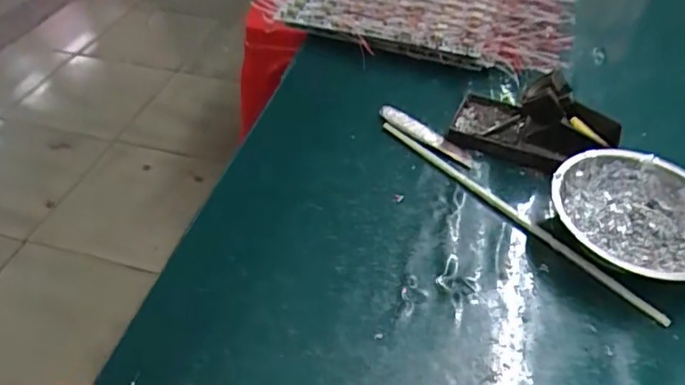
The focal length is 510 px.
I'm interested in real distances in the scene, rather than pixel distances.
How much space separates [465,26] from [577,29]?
14.0 cm

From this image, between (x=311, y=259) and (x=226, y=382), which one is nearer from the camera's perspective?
(x=226, y=382)

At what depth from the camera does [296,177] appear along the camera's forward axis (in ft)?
1.499

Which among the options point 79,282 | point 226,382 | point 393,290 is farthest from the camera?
point 79,282

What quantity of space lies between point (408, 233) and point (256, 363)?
0.151 m

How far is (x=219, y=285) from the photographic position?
0.367m

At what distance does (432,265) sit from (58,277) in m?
1.206

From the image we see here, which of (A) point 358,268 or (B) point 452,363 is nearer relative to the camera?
(B) point 452,363

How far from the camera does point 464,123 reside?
0.474 meters

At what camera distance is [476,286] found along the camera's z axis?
14.67 inches

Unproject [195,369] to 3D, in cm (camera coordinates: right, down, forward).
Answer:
(-9.3, 11.3, 32.7)

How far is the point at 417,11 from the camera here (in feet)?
1.787

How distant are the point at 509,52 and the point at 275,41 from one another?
25.95 inches

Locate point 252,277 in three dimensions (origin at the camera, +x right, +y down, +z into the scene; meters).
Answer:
(-0.065, 0.062, 0.375)

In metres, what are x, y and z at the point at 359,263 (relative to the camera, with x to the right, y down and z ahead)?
(0.012, 0.053, 0.385)

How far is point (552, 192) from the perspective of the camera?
38.5 centimetres

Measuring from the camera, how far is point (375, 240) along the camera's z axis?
40.1 centimetres

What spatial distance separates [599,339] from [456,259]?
0.354 feet

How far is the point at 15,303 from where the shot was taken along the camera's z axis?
130.2cm

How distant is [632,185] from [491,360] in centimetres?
20.1

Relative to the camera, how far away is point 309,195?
43.5cm

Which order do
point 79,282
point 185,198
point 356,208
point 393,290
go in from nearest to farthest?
1. point 393,290
2. point 356,208
3. point 79,282
4. point 185,198

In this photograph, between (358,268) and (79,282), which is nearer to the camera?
(358,268)
